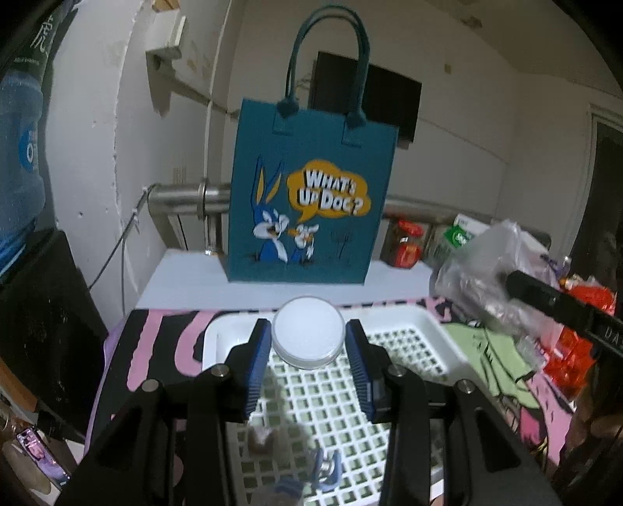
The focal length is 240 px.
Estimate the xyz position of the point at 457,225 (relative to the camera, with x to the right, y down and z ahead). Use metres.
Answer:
(0.367, -0.092, 0.502)

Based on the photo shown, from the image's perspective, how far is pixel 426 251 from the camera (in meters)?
0.588

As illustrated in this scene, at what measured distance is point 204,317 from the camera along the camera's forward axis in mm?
298

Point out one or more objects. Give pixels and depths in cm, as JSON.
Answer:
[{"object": "white slotted tray", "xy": [425, 319], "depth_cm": 32.8}, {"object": "round white-lidded jar", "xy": [308, 332], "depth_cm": 11.6}, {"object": "steel pipe", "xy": [187, 199], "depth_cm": 39.5}]

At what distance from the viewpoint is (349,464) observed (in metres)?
0.157

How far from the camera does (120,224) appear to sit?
27.9 cm

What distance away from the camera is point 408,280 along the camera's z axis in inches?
19.41

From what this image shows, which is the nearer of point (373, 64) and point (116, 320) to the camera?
point (116, 320)

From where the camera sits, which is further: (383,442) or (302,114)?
(302,114)

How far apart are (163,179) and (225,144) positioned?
1.014 meters

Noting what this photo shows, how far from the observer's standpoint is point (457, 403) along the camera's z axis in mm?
57

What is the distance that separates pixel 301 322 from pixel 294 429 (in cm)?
14.4

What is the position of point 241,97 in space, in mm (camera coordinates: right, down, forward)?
(-407, -1002, 1150)

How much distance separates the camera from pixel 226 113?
1180mm

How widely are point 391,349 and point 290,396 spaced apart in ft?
0.492

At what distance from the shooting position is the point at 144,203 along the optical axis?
35.4 centimetres

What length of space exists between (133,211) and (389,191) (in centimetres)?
167.9

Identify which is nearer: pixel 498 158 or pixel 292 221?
pixel 292 221
